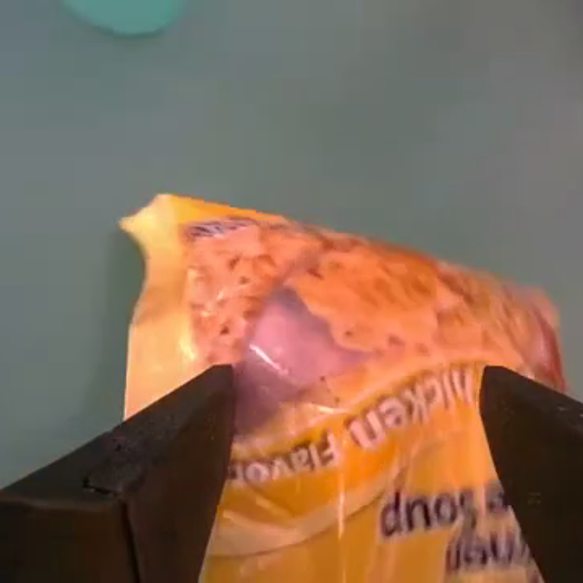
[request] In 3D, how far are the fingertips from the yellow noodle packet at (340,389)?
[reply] Around 5 millimetres, I'd say.
